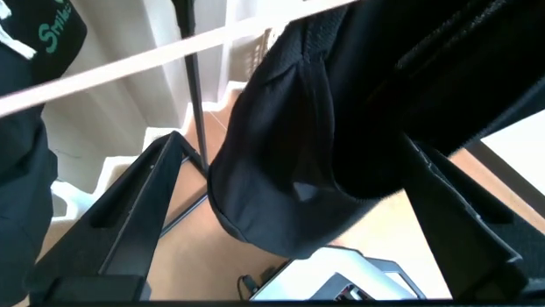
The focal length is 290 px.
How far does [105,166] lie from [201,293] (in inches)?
21.44

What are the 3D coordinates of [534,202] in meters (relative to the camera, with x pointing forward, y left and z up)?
(1.277, -1.168, -0.218)

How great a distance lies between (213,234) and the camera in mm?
1028

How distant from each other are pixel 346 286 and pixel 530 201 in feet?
3.539

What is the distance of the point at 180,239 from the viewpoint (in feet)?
3.286

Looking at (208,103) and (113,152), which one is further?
(208,103)

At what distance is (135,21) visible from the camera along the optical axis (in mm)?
615

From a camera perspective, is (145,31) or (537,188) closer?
(145,31)

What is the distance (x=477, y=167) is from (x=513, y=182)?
0.148 m

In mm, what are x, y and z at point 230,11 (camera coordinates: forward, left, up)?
(798, 120, 401)

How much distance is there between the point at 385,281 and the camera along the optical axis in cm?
83.1

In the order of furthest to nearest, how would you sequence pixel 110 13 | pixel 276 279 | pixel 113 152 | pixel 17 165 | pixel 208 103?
1. pixel 208 103
2. pixel 113 152
3. pixel 276 279
4. pixel 110 13
5. pixel 17 165

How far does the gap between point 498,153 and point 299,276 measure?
1122 millimetres

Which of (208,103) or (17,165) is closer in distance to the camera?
(17,165)

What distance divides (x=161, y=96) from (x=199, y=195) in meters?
0.385

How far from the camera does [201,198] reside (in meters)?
1.064

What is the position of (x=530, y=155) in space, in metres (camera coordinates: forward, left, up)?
(1.195, -1.079, -0.009)

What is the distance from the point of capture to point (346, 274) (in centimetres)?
81.4

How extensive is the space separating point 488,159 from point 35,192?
5.316 ft

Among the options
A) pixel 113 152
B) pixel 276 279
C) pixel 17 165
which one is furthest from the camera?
pixel 113 152

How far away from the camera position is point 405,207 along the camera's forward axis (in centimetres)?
122.3

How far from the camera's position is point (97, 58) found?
63.9 cm

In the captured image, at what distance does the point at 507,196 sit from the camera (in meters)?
1.303
